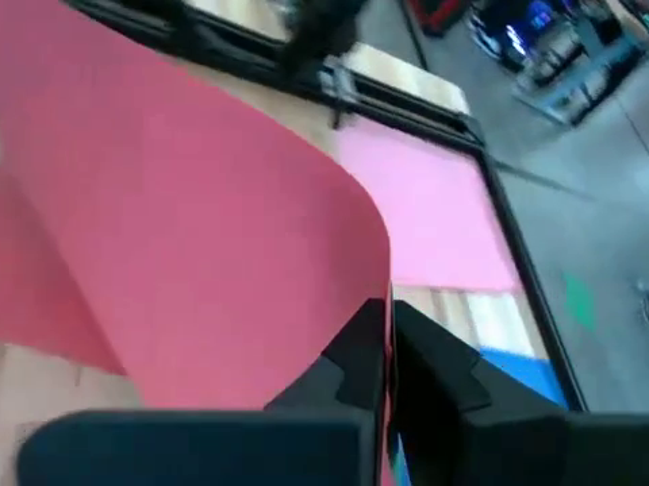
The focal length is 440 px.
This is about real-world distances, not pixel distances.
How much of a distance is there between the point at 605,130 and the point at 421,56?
211.3 centimetres

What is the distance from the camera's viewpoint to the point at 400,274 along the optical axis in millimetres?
535

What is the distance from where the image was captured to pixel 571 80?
2897 mm

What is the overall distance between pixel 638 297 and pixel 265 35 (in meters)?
2.752

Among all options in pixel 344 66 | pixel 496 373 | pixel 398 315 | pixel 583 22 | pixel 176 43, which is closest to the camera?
pixel 496 373

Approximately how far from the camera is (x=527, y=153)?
258.9cm

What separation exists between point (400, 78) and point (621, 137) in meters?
3.895

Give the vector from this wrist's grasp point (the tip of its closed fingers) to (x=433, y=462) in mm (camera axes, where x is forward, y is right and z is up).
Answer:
(-40, 0, -16)

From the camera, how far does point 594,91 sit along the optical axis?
314.5cm

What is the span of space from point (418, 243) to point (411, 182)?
10.4cm

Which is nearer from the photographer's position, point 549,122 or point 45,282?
point 45,282

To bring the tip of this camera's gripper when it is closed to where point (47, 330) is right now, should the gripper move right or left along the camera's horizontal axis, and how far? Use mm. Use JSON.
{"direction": "left", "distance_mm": 213}

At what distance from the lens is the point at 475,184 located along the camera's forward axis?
727 millimetres

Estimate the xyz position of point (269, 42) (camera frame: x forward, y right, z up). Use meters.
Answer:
(0.574, -0.070, 0.261)

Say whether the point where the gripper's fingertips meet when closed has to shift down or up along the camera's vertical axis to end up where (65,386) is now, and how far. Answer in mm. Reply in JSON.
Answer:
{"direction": "down", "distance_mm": 81}

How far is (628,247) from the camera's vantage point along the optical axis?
270.7 cm

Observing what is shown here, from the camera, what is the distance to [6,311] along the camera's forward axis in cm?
31.5

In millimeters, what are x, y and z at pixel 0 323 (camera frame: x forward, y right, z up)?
(312, -222, -55)

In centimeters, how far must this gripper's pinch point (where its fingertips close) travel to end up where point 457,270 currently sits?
51.7

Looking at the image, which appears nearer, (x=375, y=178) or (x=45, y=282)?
(x=45, y=282)

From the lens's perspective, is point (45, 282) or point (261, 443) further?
point (45, 282)

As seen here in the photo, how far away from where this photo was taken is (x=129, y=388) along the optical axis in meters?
0.333

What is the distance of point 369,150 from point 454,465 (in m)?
0.582

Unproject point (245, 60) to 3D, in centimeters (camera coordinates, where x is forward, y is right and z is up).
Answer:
(53.6, -9.5, 22.2)

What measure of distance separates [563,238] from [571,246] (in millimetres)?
66

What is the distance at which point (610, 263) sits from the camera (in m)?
2.477

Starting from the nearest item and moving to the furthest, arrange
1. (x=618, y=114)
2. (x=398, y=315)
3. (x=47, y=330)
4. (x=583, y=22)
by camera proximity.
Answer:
1. (x=398, y=315)
2. (x=47, y=330)
3. (x=583, y=22)
4. (x=618, y=114)
